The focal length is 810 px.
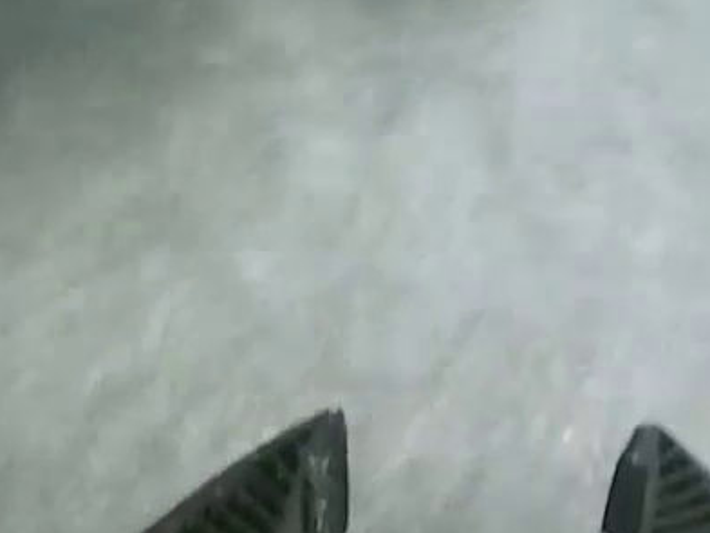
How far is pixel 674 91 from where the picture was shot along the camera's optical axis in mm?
307

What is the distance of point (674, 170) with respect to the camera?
0.30 meters

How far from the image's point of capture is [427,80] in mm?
274

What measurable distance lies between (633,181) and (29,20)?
0.664 feet

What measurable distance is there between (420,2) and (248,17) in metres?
0.06

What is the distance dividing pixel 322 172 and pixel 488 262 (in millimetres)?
62

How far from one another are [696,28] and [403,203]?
14.8 centimetres

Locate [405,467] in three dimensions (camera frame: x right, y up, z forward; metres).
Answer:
(0.015, -0.061, 0.245)

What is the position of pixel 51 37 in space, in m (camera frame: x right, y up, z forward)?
(-0.084, 0.063, 0.238)

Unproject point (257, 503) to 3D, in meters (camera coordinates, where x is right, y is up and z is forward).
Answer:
(-0.013, -0.032, 0.110)

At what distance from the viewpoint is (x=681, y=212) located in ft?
0.98

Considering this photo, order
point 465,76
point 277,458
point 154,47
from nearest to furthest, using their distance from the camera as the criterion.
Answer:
1. point 277,458
2. point 154,47
3. point 465,76

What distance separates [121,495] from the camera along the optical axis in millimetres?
219

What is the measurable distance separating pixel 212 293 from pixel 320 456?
0.12 meters

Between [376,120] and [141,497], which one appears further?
[376,120]

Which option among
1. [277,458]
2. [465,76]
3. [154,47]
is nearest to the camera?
[277,458]

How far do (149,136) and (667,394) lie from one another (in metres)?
0.19

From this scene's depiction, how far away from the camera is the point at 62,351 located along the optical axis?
223mm

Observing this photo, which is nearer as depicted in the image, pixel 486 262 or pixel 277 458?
pixel 277 458

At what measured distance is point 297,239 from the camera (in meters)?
0.25

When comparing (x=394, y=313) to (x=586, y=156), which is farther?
(x=586, y=156)

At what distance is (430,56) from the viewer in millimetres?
276

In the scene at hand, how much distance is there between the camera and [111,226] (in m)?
0.23
